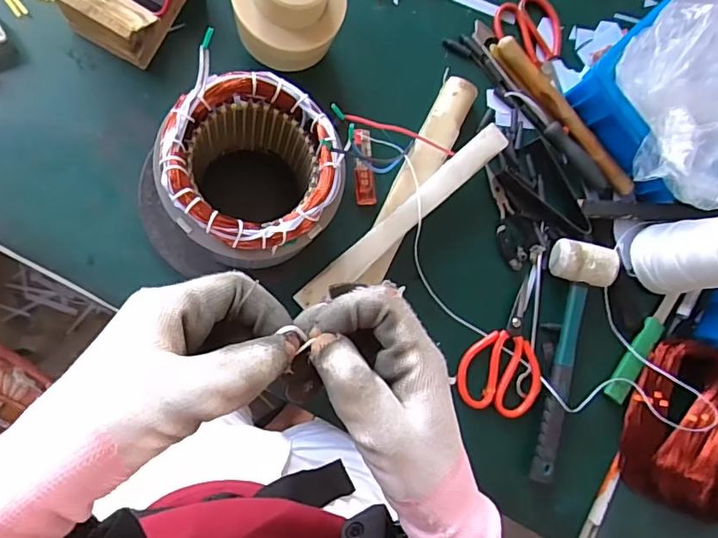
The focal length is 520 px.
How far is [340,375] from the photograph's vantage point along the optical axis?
24.6 centimetres

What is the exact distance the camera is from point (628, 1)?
0.667m

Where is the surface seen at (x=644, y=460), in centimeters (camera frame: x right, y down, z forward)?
(34.0, 22.9, 62.1)

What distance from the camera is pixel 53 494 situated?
0.195m

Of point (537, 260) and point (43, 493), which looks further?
point (537, 260)

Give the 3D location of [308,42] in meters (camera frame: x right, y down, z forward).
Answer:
(-0.050, -0.227, 0.520)

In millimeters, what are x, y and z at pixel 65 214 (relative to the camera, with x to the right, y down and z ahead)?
(-305, -56, 541)

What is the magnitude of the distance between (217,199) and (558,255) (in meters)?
0.407

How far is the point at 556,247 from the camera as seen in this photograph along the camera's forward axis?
620 mm

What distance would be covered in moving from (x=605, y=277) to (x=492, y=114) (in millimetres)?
235

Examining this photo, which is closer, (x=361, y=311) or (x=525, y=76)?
(x=361, y=311)

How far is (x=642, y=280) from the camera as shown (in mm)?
641

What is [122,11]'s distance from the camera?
509 mm

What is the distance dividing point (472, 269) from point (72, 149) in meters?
0.472

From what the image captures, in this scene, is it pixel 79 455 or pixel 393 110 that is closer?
pixel 79 455

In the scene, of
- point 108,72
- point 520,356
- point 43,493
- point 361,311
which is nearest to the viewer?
point 43,493

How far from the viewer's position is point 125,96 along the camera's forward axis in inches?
21.85

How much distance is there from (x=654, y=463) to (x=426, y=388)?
507 mm

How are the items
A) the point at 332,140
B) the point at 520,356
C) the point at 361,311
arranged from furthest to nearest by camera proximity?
the point at 520,356, the point at 332,140, the point at 361,311

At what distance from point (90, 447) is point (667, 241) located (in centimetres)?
62.5

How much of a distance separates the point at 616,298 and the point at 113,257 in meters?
0.593

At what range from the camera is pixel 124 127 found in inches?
21.82

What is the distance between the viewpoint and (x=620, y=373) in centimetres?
64.1
